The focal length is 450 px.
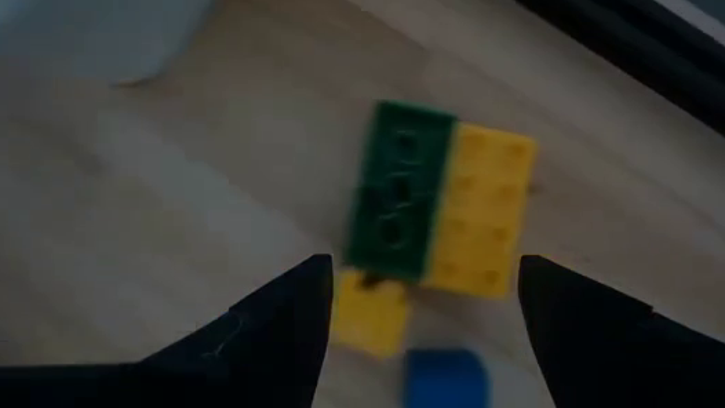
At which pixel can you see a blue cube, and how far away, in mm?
(445, 379), 161 mm

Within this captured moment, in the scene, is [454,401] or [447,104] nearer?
[454,401]

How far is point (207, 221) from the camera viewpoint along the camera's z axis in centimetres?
19.8

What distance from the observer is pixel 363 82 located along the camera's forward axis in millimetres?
194

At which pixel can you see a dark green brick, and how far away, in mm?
(400, 193), 171 mm

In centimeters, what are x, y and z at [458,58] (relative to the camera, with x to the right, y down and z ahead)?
(4.2, -6.4, 19.2)

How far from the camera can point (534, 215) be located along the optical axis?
0.189 m

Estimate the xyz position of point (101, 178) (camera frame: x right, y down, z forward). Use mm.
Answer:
(-115, -11, 202)

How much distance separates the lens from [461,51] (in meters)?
0.192

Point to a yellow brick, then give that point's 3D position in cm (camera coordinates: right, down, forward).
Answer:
(492,211), at (5.0, 0.3, 16.8)

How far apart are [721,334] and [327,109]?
196 mm

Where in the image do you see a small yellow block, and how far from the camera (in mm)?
(371, 316), 162 mm

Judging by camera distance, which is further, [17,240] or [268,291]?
[17,240]

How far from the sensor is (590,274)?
18.7cm

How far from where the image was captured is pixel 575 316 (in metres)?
0.078

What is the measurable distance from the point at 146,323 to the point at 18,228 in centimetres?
7.1

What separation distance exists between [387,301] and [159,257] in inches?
4.16

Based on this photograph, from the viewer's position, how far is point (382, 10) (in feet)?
0.638

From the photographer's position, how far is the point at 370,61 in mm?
194

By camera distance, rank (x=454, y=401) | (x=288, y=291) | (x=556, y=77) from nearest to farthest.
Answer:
(x=288, y=291) → (x=454, y=401) → (x=556, y=77)

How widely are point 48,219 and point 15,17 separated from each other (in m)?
0.108
